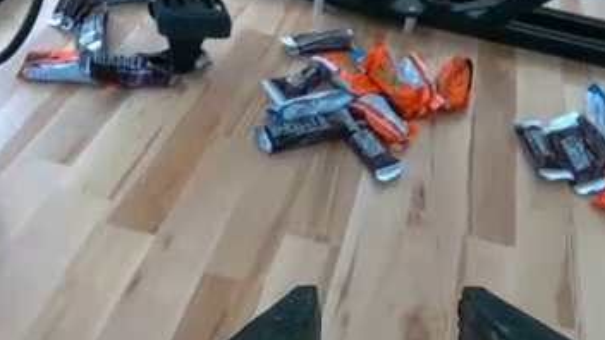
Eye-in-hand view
Question: Any idea how far the point at (195, 127) is from the point at (4, 249)? Use centimeters. Format: JSON
Answer: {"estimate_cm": 17.9}

Question: How far is it from the point at (81, 66) over to the point at (389, 119)? Use centimeters. Format: JSON
Answer: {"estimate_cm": 27.6}

Question: Seen from the camera, which is farther off, the point at (344, 273) or the point at (195, 127)? Format: JSON
Answer: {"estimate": "point at (195, 127)"}

Question: Is the separation between the point at (196, 122) and the camera under 20 cm? Format: JSON
Answer: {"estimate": false}

Question: Compare the depth of the point at (4, 249) and the point at (81, 66); which is closer to the camera? Format: JSON
Answer: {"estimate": "point at (4, 249)"}

Question: what is distance of the point at (418, 174) to the camera
Use centimeters. Format: JSON
Answer: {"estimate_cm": 47.7}

Question: Determine the distance from the point at (344, 273) to the point at (418, 174). Use centimeters. Format: JSON
Answer: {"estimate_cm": 12.8}

Question: From this vantage point, how far off is the point at (389, 119)? Use centimeters. Format: JSON
Answer: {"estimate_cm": 49.9}

